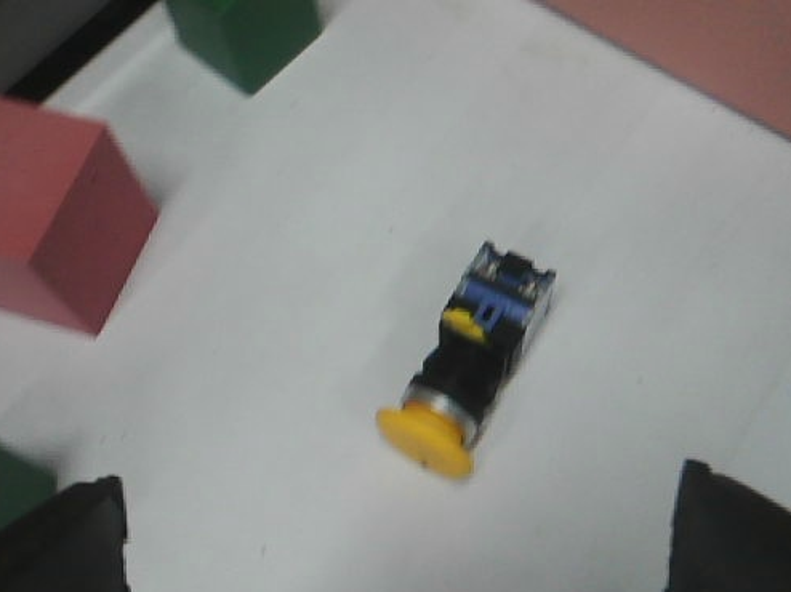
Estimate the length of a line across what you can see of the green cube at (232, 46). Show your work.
True size ~ 5.6 cm
Endpoints: (184, 46), (306, 46)
Size in pixels = 306 - 184 = 122 px
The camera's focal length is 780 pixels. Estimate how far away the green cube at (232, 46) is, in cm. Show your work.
Distance = focal length * true size / size in pixels = 780 * 5.6 / 122 = 35.8 cm
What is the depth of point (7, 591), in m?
0.078
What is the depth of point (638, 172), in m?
0.326
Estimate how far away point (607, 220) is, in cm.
31.9
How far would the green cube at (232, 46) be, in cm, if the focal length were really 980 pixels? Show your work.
Distance = focal length * true size / size in pixels = 980 * 5.6 / 122 = 45.0 cm
